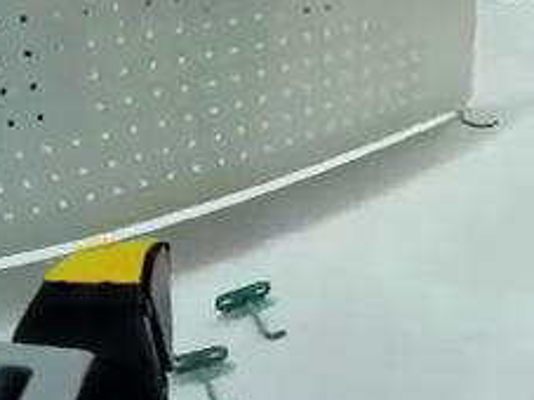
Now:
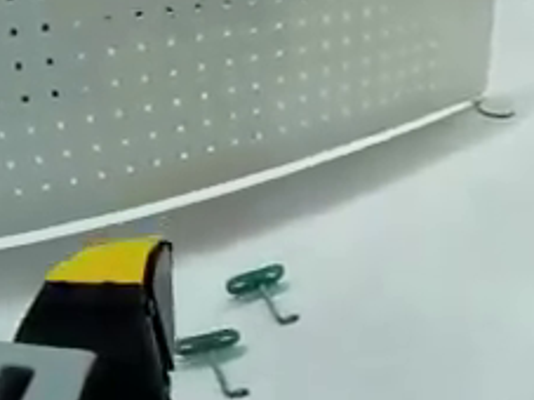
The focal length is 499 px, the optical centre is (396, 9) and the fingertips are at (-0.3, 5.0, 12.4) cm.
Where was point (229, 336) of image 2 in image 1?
[218, 353]
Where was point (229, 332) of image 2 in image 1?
[218, 349]
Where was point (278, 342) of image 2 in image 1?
[267, 357]
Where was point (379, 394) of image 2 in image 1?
out of view
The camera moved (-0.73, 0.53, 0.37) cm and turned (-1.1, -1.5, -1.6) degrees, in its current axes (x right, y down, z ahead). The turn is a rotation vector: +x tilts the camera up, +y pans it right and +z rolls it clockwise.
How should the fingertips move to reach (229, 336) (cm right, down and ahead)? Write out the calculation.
In image 1: (218, 353)
Lens distortion: too large to triangulate
Depth by eye ~ 24.5 cm
Right of the camera ~ -10.2 cm
Down from the camera ~ 20.0 cm
From the fingertips = (right, down, depth) - fingertips = (-10.2, 20.0, 24.5) - (-0.3, 5.0, 12.4) = (-9.9, 15.0, 12.1) cm
Is that point where the fingertips would close? no
